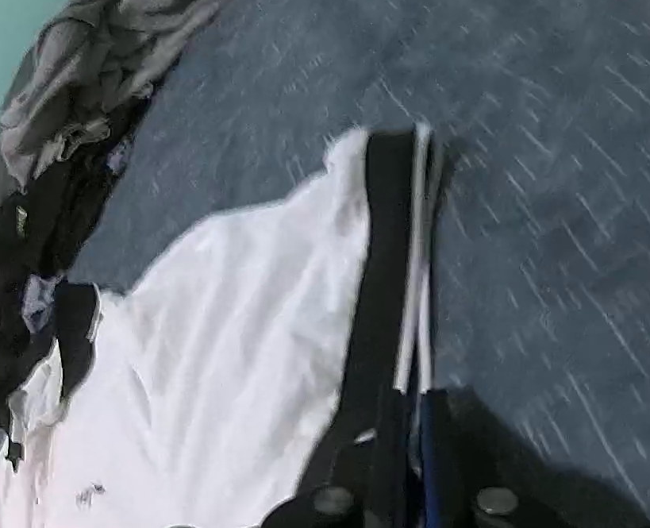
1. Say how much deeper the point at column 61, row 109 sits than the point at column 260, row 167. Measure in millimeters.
About 285 millimetres.
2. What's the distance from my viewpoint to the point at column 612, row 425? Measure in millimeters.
About 86 millimetres.
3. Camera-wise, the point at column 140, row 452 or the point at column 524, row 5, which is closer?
The point at column 524, row 5.
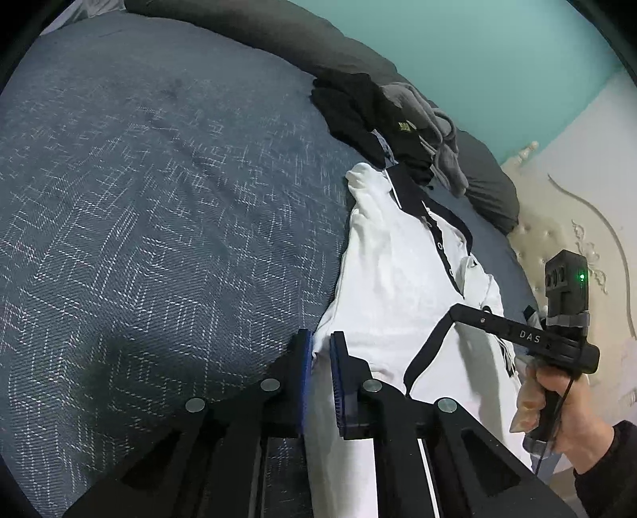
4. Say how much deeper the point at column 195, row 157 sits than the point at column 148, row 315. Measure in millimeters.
About 58 millimetres.
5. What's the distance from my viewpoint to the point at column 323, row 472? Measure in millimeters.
About 91 millimetres.
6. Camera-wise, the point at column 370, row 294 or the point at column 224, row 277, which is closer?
The point at column 224, row 277.
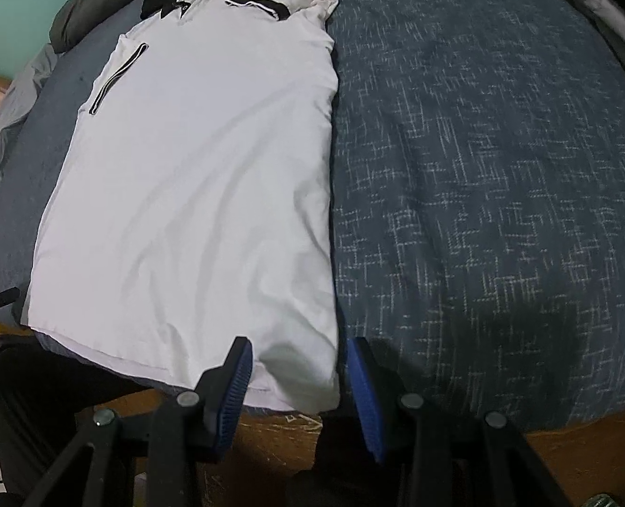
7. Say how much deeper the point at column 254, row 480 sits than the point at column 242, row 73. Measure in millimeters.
About 318 millimetres.
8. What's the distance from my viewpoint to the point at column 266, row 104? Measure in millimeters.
About 215 millimetres.
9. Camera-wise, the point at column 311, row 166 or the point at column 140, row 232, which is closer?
The point at column 311, row 166.
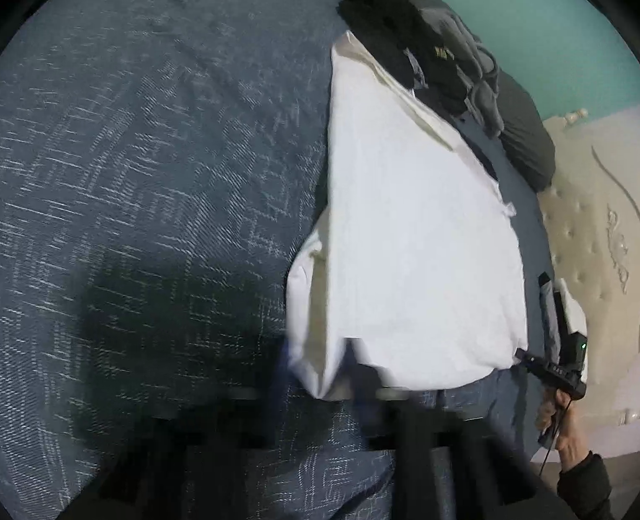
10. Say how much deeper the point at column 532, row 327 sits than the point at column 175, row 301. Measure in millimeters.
About 385 millimetres.
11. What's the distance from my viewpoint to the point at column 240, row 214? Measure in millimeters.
About 114 millimetres.
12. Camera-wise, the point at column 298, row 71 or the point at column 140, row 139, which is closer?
The point at column 140, row 139.
